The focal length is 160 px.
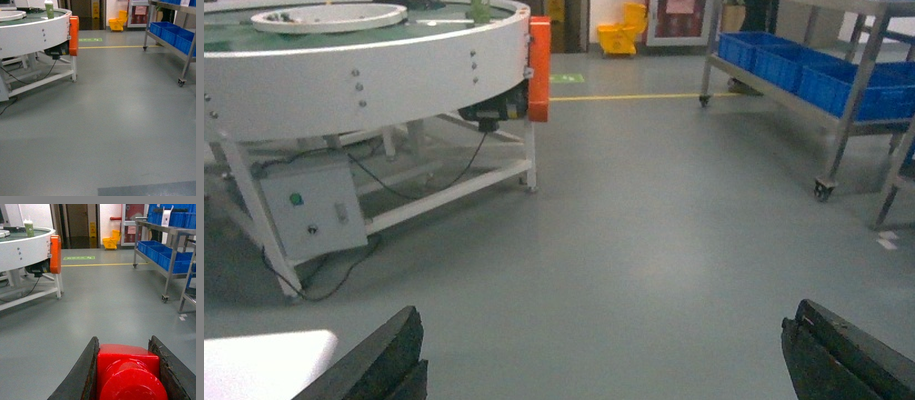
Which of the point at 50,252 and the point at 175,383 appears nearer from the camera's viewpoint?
the point at 175,383

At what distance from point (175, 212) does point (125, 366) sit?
262.4 cm

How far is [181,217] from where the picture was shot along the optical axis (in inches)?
81.11

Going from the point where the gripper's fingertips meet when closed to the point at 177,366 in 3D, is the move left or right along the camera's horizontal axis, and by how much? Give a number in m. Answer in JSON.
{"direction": "right", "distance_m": 0.019}

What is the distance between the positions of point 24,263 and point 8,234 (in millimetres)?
758

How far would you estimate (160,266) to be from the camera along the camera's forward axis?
2.235 meters

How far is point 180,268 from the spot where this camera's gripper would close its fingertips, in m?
2.165

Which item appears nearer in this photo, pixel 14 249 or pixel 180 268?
pixel 14 249

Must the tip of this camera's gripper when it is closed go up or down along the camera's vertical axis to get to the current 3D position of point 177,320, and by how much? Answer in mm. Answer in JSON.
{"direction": "down", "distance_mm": 187}

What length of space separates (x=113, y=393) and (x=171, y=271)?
2099 millimetres

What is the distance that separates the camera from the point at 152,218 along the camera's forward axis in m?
2.711

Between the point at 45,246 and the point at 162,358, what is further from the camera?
the point at 45,246

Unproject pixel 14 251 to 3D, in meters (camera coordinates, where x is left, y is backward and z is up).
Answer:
(0.746, -1.531, 0.452)

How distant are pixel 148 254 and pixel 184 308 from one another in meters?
1.080

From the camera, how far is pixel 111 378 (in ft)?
0.216

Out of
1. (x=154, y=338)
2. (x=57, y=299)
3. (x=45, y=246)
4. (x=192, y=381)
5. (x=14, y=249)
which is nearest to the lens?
(x=192, y=381)

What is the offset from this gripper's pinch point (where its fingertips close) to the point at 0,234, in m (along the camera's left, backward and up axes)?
(1.114, -1.858, 0.790)

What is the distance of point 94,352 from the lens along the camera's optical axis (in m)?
0.078

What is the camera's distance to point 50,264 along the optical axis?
191.4cm

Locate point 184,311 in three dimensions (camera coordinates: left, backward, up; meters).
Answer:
(-1.073, -1.961, -0.120)

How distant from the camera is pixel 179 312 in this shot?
1.921 m

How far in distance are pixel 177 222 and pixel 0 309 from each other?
7.934ft

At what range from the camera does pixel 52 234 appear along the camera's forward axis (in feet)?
6.529

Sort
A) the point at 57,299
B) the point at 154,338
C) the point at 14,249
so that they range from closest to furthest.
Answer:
the point at 154,338 → the point at 14,249 → the point at 57,299

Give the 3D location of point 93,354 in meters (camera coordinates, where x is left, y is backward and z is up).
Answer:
(0.002, -0.076, -0.025)

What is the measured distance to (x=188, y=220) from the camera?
196.1cm

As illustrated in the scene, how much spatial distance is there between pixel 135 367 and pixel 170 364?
0.017m
